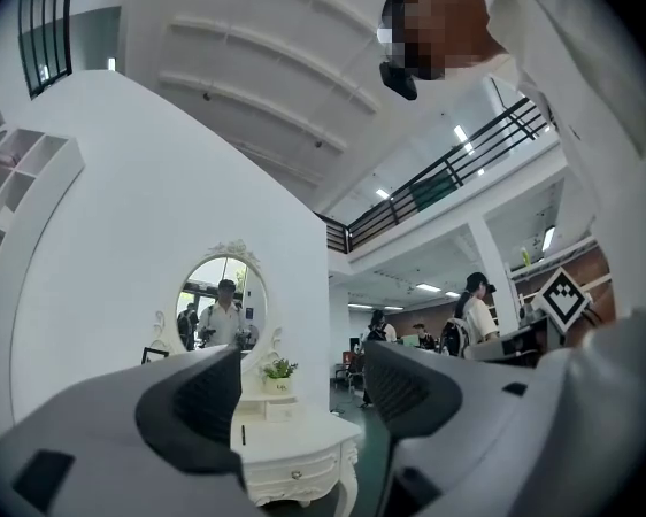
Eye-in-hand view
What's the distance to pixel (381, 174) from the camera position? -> Its depth is about 471.5 cm.
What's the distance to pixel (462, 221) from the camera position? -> Its depth is about 202.5 cm.
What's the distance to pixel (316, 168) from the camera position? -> Its depth is about 516.3 cm.
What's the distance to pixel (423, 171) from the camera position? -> Its depth is about 297.0 cm.
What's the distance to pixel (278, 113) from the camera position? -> Its depth is about 352.9 cm.
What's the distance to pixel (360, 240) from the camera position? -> Its depth is about 380.1 cm.
